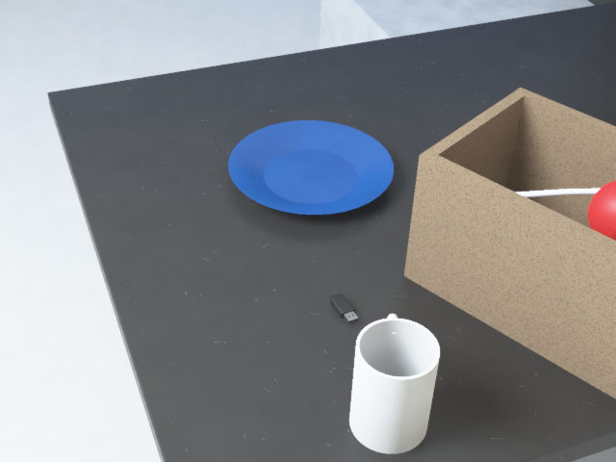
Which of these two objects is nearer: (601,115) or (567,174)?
(567,174)

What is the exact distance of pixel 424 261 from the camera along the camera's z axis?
1.00 m

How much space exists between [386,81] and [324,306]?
525 millimetres

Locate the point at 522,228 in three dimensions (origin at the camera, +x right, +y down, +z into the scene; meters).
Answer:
(0.213, -0.002, 0.879)

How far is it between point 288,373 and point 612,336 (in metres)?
0.32

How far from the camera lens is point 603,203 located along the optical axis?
0.89 meters

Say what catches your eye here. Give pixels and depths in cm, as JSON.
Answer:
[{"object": "plug", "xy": [344, 307], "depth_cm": 97.9}, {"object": "plate", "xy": [311, 167], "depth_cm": 119.6}, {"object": "mug", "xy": [389, 399], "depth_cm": 79.0}]

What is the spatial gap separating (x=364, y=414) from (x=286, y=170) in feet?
1.49

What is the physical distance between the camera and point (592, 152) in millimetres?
1004

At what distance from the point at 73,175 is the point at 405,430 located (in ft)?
1.96

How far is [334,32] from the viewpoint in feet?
8.00

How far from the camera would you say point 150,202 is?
1.13 meters

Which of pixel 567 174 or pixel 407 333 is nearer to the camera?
pixel 407 333

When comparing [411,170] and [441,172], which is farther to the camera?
[411,170]

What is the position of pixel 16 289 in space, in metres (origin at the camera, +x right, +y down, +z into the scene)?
(-0.702, 0.140, 2.134)

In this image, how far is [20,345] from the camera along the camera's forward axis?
1.99 meters

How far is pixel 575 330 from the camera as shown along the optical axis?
893mm

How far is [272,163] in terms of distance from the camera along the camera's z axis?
1.20 m
